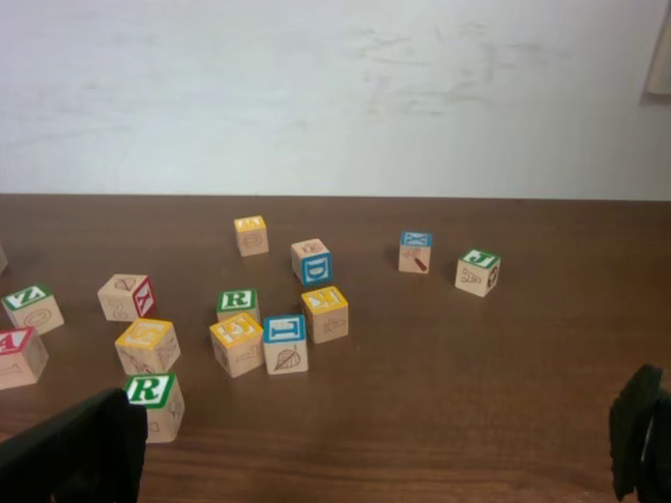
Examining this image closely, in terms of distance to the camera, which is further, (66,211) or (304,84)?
(66,211)

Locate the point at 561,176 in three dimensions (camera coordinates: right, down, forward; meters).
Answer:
(0.302, -0.100, 0.591)

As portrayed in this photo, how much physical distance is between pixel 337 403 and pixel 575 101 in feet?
1.54

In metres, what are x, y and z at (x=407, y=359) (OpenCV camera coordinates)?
(0.056, 0.084, 0.349)

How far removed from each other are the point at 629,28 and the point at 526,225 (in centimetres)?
25.0

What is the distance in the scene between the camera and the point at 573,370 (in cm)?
33.1

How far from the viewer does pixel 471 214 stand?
0.57m

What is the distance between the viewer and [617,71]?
52.1 centimetres

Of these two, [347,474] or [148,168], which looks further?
[148,168]

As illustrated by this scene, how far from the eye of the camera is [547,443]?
10.99 inches

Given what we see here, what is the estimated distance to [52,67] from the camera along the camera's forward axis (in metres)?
0.57

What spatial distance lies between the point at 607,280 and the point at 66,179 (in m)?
0.69

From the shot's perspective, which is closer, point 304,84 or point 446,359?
point 446,359

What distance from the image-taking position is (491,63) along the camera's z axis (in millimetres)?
527

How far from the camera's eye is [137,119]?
59.5 centimetres

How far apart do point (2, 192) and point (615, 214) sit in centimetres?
84.2

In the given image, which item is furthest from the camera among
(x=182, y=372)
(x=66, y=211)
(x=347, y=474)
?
(x=66, y=211)

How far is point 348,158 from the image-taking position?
600 mm

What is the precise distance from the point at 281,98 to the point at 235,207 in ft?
0.50

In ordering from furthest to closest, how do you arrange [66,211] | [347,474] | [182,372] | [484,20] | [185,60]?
1. [66,211]
2. [185,60]
3. [484,20]
4. [182,372]
5. [347,474]

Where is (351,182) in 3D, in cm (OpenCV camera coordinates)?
(2.3, -9.4, 61.8)

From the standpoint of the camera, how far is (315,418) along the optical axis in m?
0.30

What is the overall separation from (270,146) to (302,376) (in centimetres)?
35.5
